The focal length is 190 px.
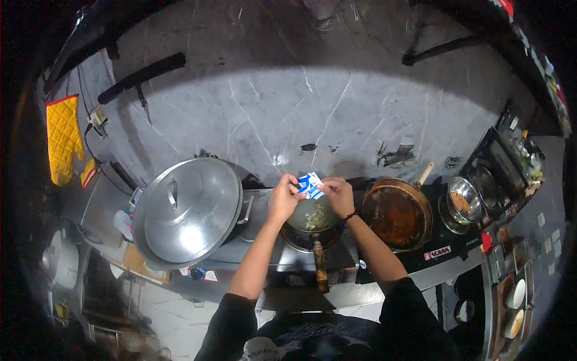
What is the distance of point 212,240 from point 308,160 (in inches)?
17.65

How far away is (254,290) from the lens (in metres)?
0.331

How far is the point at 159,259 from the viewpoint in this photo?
0.405 m

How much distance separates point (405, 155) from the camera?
0.672 meters

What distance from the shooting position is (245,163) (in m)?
0.718

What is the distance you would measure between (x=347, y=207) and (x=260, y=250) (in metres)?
0.229

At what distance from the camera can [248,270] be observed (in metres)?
0.346

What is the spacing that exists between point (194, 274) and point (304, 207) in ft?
1.541

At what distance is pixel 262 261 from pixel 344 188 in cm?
26.1

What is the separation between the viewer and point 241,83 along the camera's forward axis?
0.457 metres

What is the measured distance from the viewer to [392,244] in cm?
52.0

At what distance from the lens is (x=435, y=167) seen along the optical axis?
2.281 ft

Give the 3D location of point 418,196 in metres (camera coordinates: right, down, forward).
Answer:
(0.482, 0.065, 0.603)

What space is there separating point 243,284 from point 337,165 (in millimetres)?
561

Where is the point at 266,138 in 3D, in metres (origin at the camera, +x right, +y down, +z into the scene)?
(-0.100, -0.141, 0.615)

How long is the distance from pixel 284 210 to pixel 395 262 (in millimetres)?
291

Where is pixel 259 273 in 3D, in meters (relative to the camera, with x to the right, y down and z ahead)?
(-0.079, 0.203, 0.358)

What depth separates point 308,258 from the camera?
0.540 meters
